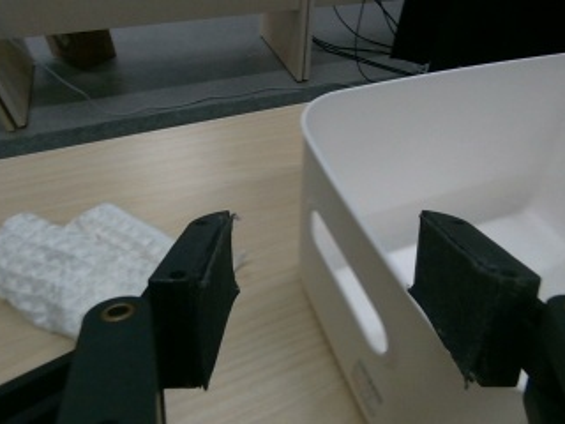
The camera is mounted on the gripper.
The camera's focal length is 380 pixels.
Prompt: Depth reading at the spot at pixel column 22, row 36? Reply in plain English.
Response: Approximately 127.9 cm.

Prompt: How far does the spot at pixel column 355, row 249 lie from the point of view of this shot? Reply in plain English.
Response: About 18.3 cm.

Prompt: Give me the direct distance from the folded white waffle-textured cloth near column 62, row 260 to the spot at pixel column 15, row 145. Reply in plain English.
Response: About 142.8 cm, straight-line.

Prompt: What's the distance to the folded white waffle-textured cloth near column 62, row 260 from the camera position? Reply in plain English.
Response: Roughly 27.4 cm from the viewpoint.

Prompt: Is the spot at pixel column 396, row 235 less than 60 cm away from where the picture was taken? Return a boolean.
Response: True

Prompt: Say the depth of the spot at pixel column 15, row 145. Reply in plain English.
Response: About 141.3 cm from the camera.

